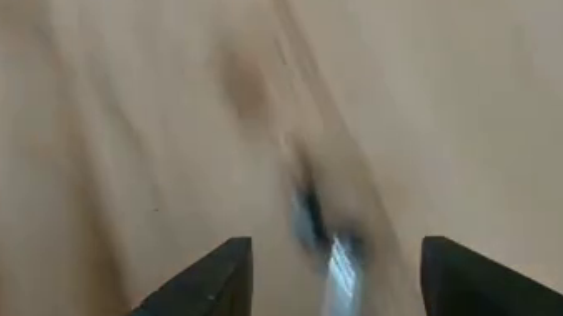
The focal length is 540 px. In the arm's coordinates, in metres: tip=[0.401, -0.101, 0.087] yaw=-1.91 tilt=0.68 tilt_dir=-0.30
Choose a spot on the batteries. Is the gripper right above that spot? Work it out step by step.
Batteries: at (338, 300)
Where the gripper would land: (331, 305)
Error right in the image ≈ 0.002 m
Error up in the image ≈ 0.002 m
Image right, in the arm's axes = (cos(yaw), sin(yaw)) = (cos(-1.91), sin(-1.91)) = (-0.333, -0.943)
Image up, in the arm's axes = (-sin(yaw), cos(yaw)) = (0.943, -0.333)
Move = error right × image right + error up × image up = 0.002 × (-0.333, -0.943) + 0.002 × (0.943, -0.333) = (0.001, -0.003) m
New position = tip + move = (0.401, -0.101) + (0.001, -0.003) = (0.402, -0.104) m
Length of the move = √(0.001² + (-0.003)²) = 0.003 m
Lined up (within 0.02 m)? 0.003 < 0.02, so yes
